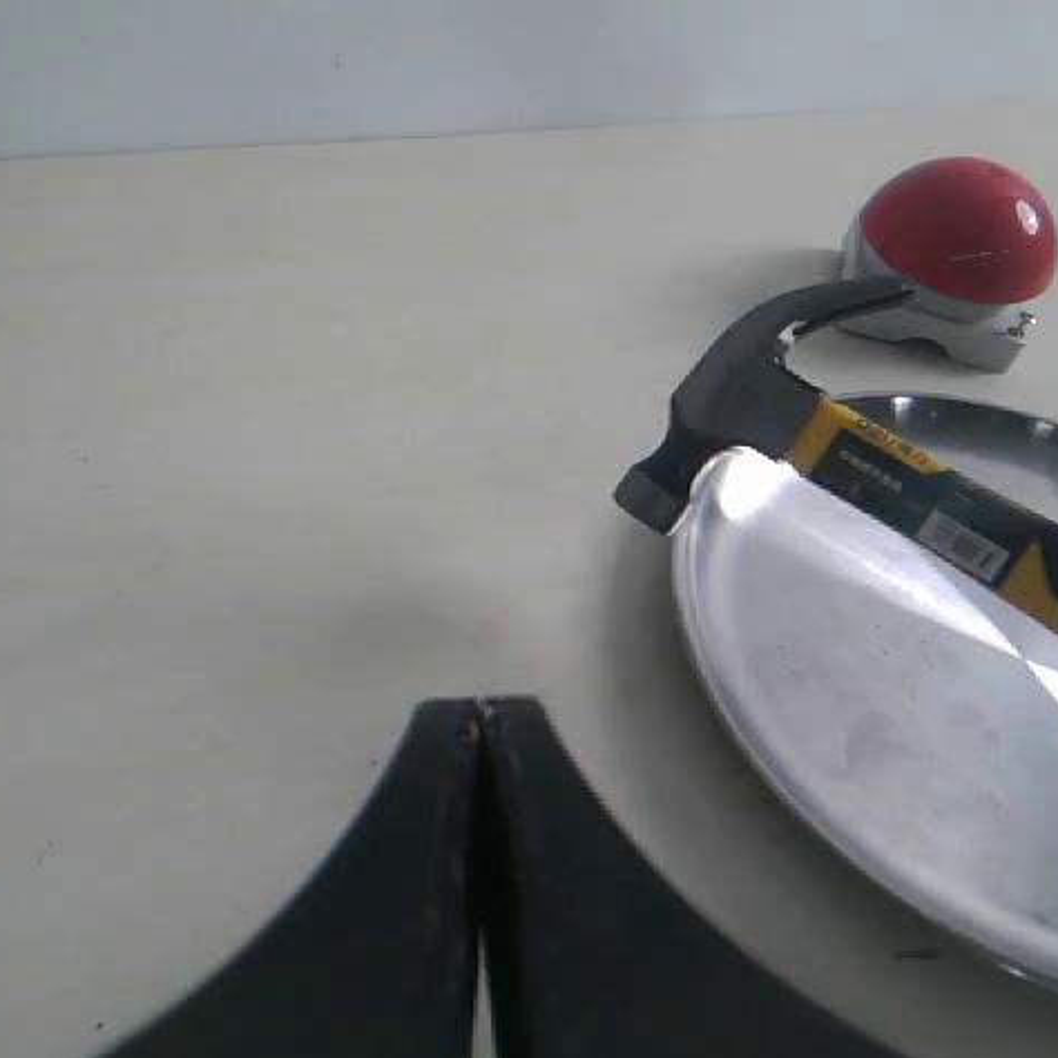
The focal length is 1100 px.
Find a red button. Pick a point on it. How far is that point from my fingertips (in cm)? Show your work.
Where the fingertips would meet: at (484, 779), depth ≈ 12.0 cm
Red button: at (960, 224), depth ≈ 50.9 cm
Forward = object depth − fingertip depth = 50.9 − 12.0 = 38.9 cm
Right of the fingertips ≈ 22.4 cm
Down from the fingertips ≈ -15.2 cm
Straight-line distance = √(forward² + right² + down²) = √(38.9² + 22.4² + (-15.2)²) = 47.4 cm
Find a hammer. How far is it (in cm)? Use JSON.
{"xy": [737, 400], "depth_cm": 30.9}
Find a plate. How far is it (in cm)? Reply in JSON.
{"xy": [972, 760], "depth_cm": 35.8}
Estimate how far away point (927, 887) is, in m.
0.321
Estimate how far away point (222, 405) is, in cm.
44.2
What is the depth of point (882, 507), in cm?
27.9
